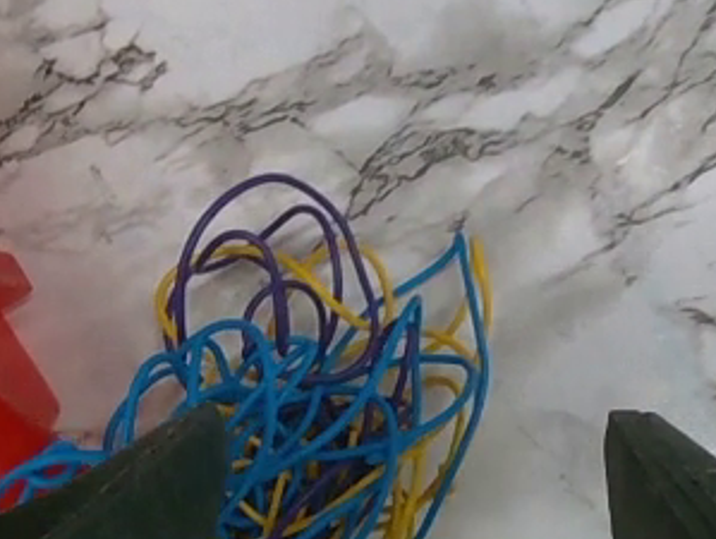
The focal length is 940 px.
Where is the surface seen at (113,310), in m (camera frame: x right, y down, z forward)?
(-0.057, 0.010, 0.227)

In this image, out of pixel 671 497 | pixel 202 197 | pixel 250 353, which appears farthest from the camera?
pixel 202 197

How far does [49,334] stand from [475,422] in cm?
10.2

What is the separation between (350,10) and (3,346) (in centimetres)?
11.1

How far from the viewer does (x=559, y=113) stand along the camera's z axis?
228mm

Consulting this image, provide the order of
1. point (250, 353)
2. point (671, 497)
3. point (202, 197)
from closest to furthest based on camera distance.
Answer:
point (671, 497) < point (250, 353) < point (202, 197)

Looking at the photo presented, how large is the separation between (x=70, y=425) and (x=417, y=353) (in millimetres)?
83

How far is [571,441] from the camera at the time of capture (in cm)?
22.1

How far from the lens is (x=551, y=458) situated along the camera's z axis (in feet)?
0.724

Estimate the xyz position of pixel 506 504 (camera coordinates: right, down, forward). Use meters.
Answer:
(0.036, 0.056, 0.220)

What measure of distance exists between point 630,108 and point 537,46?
28 mm

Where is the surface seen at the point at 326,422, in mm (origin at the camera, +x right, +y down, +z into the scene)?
(-6, 33, 204)

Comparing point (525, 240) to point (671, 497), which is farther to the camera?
point (525, 240)

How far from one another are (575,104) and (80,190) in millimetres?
120

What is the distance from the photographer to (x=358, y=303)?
22.5 cm

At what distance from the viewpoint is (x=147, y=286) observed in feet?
0.744

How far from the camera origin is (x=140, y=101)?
0.756ft

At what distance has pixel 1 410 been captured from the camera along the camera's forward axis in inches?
6.66

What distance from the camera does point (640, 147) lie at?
22.6 cm

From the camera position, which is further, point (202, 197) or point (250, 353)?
point (202, 197)

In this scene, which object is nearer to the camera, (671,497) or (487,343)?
(671,497)

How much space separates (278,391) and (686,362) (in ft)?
0.326

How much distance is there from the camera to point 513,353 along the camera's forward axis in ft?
0.732
